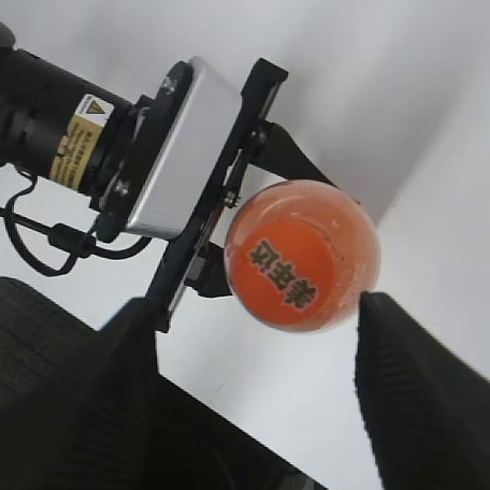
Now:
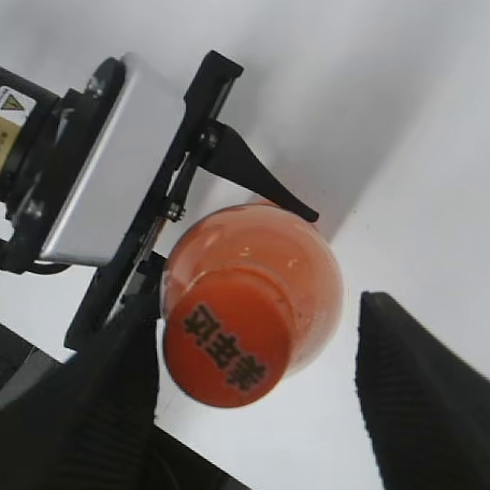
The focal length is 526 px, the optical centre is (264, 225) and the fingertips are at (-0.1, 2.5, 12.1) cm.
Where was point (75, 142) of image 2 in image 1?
[154, 128]
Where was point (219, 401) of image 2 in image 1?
[279, 318]
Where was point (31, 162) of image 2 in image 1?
[112, 157]
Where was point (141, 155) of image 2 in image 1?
[206, 140]
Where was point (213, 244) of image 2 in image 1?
[267, 212]
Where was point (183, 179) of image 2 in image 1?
[237, 171]
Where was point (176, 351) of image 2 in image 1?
[244, 279]
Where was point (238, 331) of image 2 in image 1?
[293, 260]
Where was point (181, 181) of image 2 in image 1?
[235, 172]
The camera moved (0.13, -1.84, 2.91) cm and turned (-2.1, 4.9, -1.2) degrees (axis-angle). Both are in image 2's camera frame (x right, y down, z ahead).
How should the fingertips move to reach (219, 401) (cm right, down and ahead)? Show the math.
Same point in image 1: (279, 318)
Lens distortion: small
With the camera's turn undone = (279, 318) rotated by (2.1, -4.9, 1.2) degrees = (232, 298)
Disparity in y = 298 − 401 = -103 px
Pixels from centre = 298 − 225 = 73 px
Depth = (focal length × move down − pixels from centre × move ahead) / disparity = (526 × (-1.84) − 73 × 2.91) / (-103) = (-967.84 − 212.43) / (-103) = -1180.27 / (-103) = 11.5 cm
Right of the camera = (x − centre x) × depth / focal length = (219 − 264) × 11.5 / 526 = -1.0 cm
Down from the camera = (y − centre y) × depth / focal length = (401 − 225) × 11.5 / 526 = 3.8 cm
From the fingertips = (right, down, depth) − fingertips = (-1.0, 3.8, 11.5) − (-0.1, 2.5, 12.1) = (-0.9, 1.3, -0.6) cm
Would closing now pinch that exact spot? yes
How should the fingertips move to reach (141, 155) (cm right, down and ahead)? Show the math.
Same point in image 1: (206, 140)
Lens distortion: small
With the camera's turn undone = (206, 140) rotated by (2.1, -4.9, 1.2) degrees = (161, 117)
Disparity in y = 117 − 155 = -38 px
Pixels from centre = 117 − 225 = -108 px
Depth = (focal length × move down − pixels from centre × move ahead) / disparity = (526 × (-1.84) − (-108) × 2.91) / (-38) = (-967.84 − (-314.28)) / (-38) = -653.56 / (-38) = 17.2 cm
Right of the camera = (x − centre x) × depth / focal length = (141 − 264) × 17.2 / 526 = -4.0 cm
Down from the camera = (y − centre y) × depth / focal length = (155 − 225) × 17.2 / 526 = -2.3 cm
From the fingertips = (right, down, depth) − fingertips = (-4.0, -2.3, 17.2) − (-0.1, 2.5, 12.1) = (-3.9, -4.8, 5.1) cm
Would closing now pinch that exact spot? no
